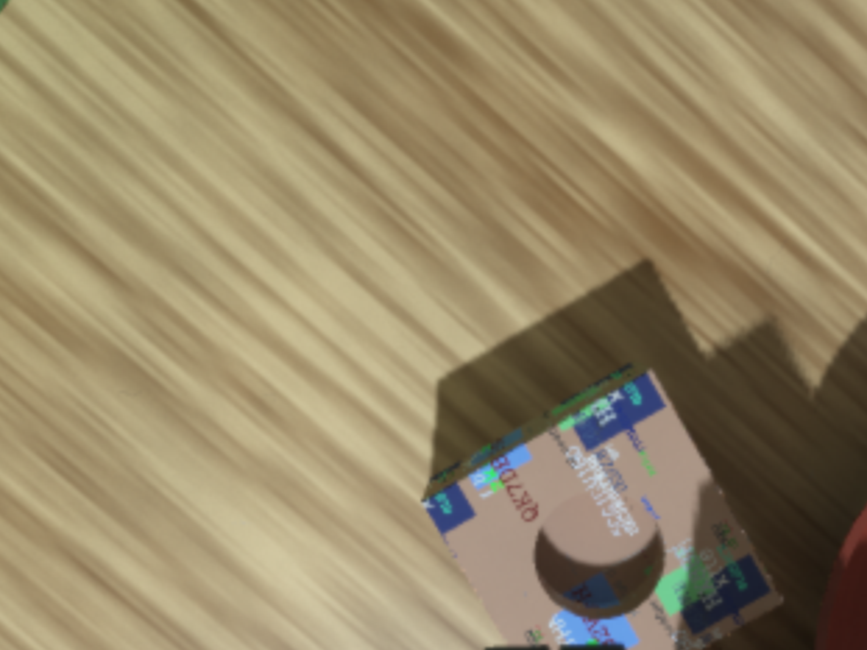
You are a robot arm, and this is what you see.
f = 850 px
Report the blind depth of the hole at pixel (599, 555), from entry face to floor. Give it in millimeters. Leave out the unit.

12

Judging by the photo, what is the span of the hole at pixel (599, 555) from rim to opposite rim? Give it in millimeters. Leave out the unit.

36

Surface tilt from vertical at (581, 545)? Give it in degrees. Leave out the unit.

90

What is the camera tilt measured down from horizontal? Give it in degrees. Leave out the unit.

85

